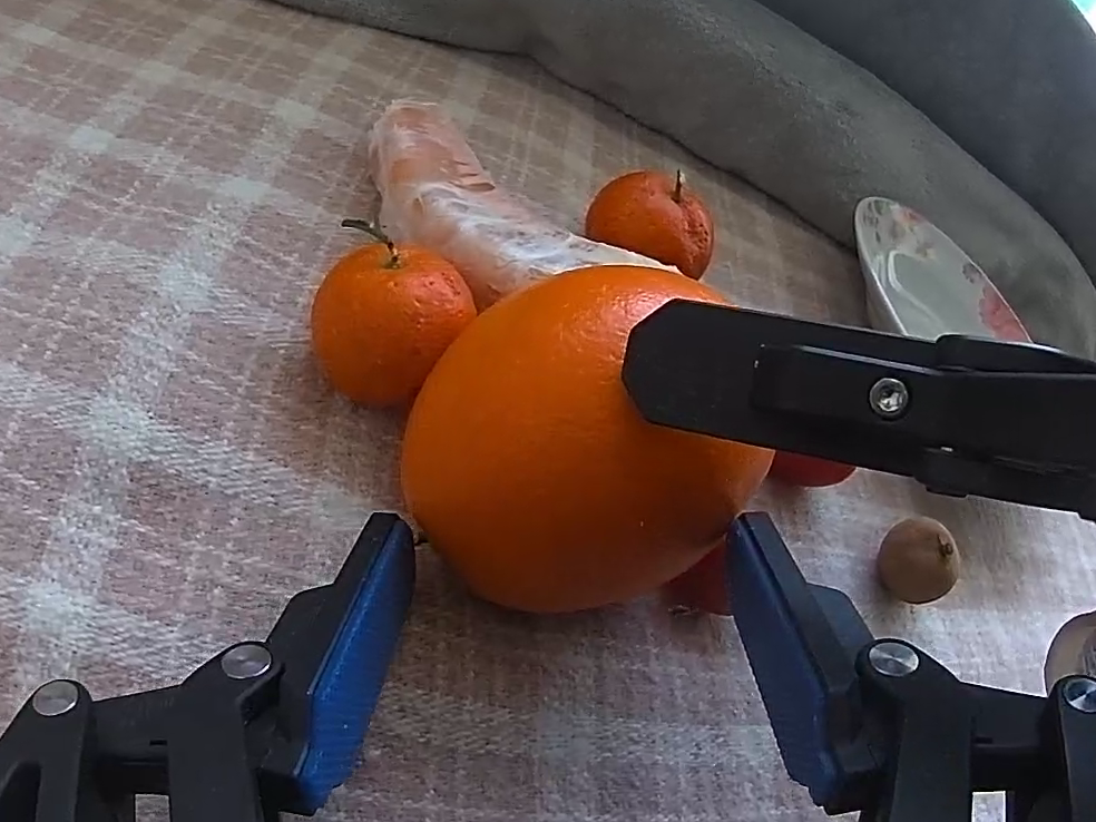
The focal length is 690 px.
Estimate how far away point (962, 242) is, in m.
0.351
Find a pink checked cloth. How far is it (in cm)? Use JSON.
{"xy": [11, 256], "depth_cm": 11.5}
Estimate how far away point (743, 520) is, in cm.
11.5
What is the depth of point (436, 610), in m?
0.125
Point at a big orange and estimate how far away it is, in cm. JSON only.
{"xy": [542, 487], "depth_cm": 10.4}
